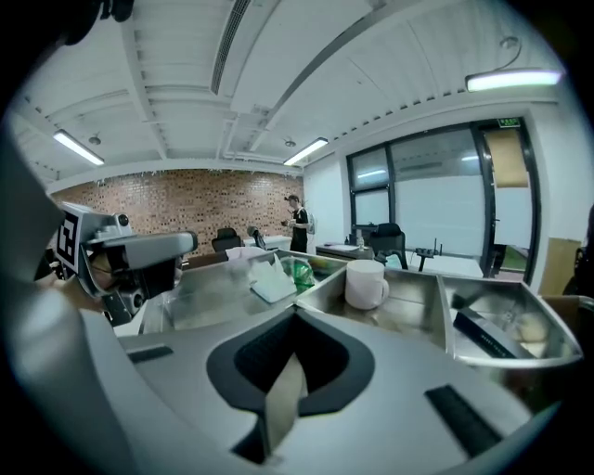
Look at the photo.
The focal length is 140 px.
The real-world distance between the pale packet at pixel (x=272, y=283) and the white mug at pixel (x=364, y=283) is approximately 0.24 m.
In this image, the depth of the pale packet at pixel (x=272, y=283) is roughly 0.38 m.
The actual distance between the spot at (x=400, y=198) and the spot at (x=243, y=165) is close to 3.51 m.
The distance from the camera to the spot at (x=381, y=191) exceeds that to the white mug at pixel (x=364, y=283) by 2.24 m.
The range from the camera to the spot at (x=252, y=186) is 3.48 m.
When the spot at (x=228, y=123) and the spot at (x=172, y=186) are compared by camera distance, the farther is the spot at (x=172, y=186).
